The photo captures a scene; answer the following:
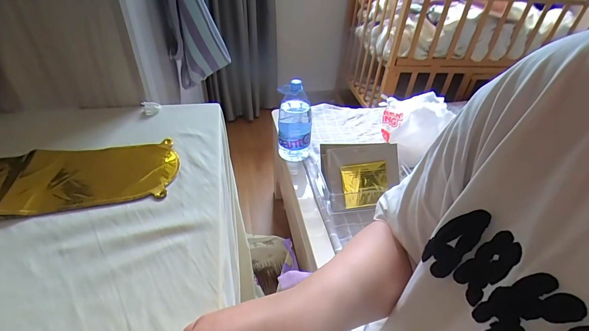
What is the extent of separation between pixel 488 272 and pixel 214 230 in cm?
26.1

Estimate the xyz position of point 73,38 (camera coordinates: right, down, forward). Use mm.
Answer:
(-334, -192, 476)

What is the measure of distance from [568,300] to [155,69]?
711 mm

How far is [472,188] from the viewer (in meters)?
0.23

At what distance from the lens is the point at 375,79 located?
1518 mm

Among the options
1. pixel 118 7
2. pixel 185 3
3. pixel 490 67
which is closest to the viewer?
pixel 118 7

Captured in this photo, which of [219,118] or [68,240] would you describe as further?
[219,118]

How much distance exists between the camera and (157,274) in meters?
0.30

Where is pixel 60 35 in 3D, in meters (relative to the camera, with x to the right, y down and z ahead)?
(-0.350, -0.194, 0.471)

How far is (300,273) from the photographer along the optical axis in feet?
2.15

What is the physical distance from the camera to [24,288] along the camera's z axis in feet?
0.94

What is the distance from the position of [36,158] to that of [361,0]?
142.1 centimetres

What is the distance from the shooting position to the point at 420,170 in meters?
0.33

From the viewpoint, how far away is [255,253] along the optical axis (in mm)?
1012

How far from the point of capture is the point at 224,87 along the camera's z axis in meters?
1.61

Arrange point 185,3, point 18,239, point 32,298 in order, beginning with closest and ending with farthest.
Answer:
1. point 32,298
2. point 18,239
3. point 185,3

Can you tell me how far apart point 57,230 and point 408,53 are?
1.30 m

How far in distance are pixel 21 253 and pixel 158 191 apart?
140 millimetres

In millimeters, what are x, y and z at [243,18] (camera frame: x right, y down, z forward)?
(-248, -719, 1541)

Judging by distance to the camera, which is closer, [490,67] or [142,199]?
[142,199]

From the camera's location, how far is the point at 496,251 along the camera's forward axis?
22.5cm

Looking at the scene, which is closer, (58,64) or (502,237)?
(502,237)

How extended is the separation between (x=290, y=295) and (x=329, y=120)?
98.0 centimetres
